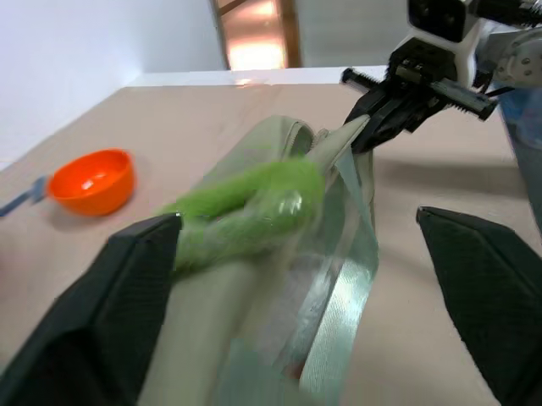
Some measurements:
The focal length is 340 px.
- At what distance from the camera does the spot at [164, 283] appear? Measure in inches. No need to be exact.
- 3 inches
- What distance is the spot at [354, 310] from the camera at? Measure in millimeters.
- 270 millimeters
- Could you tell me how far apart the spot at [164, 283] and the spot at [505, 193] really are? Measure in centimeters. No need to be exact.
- 38 centimeters
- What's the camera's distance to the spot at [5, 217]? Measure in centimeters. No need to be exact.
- 45 centimeters
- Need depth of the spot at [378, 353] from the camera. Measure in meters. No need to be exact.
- 0.24 meters
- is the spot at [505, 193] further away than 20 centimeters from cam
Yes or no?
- yes
